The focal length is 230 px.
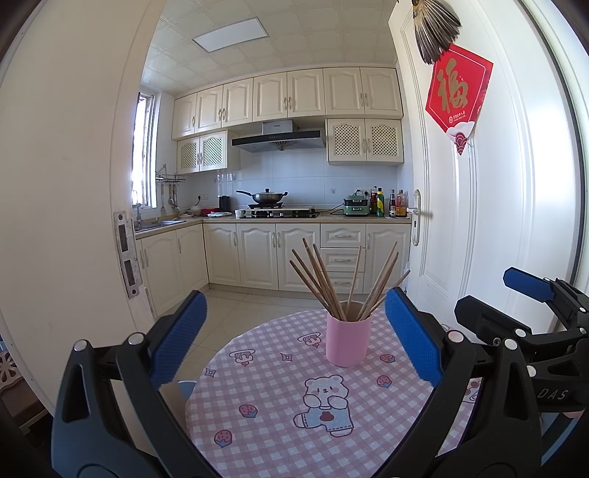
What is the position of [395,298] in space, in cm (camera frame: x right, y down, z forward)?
(4.6, 3.4, 9.6)

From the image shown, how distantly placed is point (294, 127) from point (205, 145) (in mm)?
1050

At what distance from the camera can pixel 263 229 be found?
208.6 centimetres

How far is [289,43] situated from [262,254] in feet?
6.429

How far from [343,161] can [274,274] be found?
1.282 m

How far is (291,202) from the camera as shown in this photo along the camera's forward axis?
2.529 metres

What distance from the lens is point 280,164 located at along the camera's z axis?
8.214 feet

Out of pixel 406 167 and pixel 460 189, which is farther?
pixel 406 167

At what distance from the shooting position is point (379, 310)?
1.806 feet

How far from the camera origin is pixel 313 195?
97.55 inches

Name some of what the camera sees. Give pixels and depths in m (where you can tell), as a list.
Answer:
- red paper charm (458,96): 0.474 m
- white door (479,221): 0.491 m
- wok (267,197): 2.259 m
- hood (278,140): 2.025 m
- pink cup (348,340): 0.346 m
- round table (265,434)

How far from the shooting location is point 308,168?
96.34 inches

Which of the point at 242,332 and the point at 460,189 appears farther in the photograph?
the point at 242,332

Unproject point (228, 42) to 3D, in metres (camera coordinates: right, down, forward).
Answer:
(-0.569, -1.532, 1.364)

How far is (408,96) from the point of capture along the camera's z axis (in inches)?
33.04

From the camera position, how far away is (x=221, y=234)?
2182 millimetres

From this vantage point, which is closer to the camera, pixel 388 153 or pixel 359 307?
pixel 359 307

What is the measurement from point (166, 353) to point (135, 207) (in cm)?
229.5
